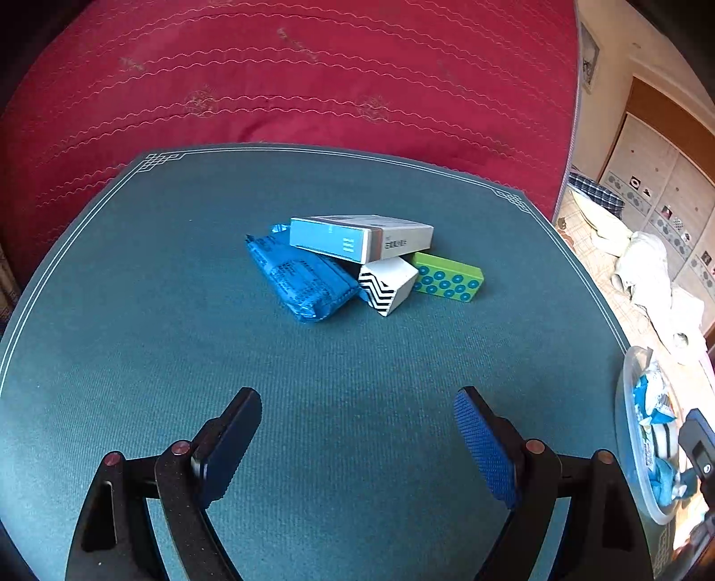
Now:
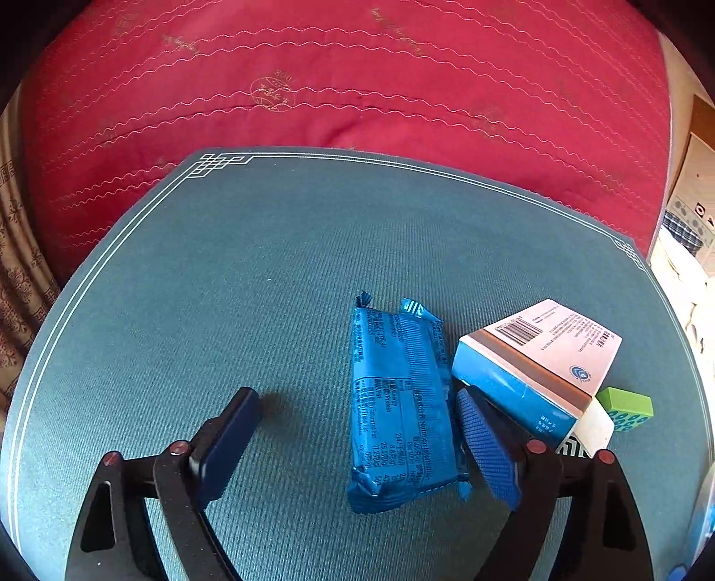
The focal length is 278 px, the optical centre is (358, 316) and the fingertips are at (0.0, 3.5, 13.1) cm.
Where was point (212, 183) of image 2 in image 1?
[155, 175]
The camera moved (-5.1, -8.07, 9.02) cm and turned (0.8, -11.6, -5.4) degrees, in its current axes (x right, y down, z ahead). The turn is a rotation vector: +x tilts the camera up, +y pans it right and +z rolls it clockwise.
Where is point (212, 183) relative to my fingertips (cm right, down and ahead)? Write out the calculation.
Match in image 1: (155, 175)
Lens distortion: too large to triangulate
Estimated depth ≈ 24.4 cm
Right of the camera ≈ -15.9 cm
Down from the camera ≈ -14.4 cm
From the fingertips = (right, down, depth) − fingertips = (-15.9, -14.4, 24.4) − (0.0, 3.5, 13.1) = (-15.9, -17.9, 11.3) cm
Between the fingers? no
